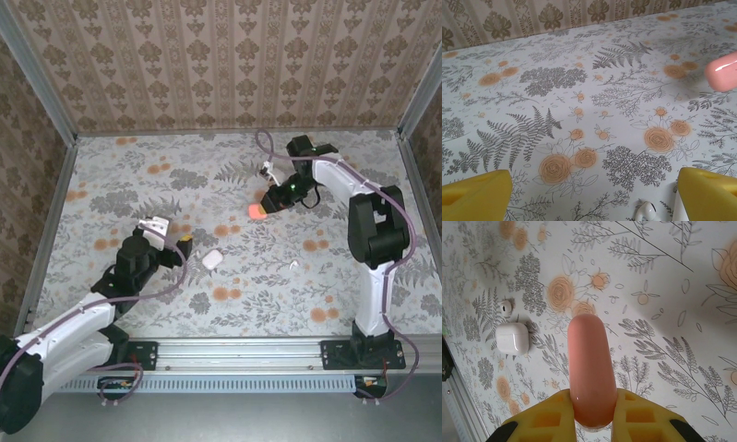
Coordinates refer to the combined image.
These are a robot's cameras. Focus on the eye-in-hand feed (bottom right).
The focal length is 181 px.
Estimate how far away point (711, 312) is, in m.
0.129
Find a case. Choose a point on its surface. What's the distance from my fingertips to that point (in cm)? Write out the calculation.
Where the fingertips would meet: at (593, 399), depth ~ 9.3 cm
Case: at (512, 338), depth ~ 23.5 cm
Ahead = object depth - fingertip depth = 23.5 - 9.3 = 14.2 cm
Right of the fingertips ~ -10.4 cm
Down from the fingertips ~ -2.6 cm
Straight-line distance = sqrt(ahead**2 + right**2 + down**2) = sqrt(14.2**2 + (-10.4)**2 + (-2.6)**2) = 17.8 cm
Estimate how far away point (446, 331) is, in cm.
41.6
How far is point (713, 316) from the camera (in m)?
0.128
